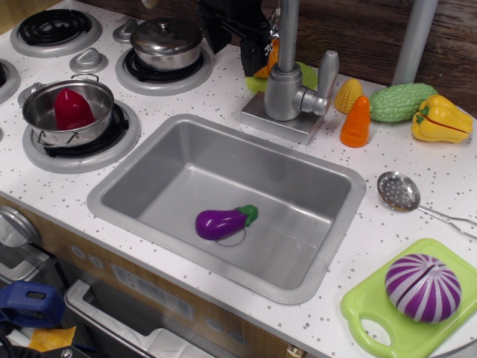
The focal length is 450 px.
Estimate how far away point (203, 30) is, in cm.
47.8
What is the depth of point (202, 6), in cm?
46.1
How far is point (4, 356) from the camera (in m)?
0.261
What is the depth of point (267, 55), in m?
0.459
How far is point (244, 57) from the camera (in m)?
0.446
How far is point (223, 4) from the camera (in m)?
0.417
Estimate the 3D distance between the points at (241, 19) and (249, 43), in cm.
2.3
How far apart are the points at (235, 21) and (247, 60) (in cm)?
3.9
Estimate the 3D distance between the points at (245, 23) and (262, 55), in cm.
5.1
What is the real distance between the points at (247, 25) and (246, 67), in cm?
5.1
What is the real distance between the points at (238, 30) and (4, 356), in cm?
33.4
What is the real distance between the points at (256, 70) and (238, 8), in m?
0.069
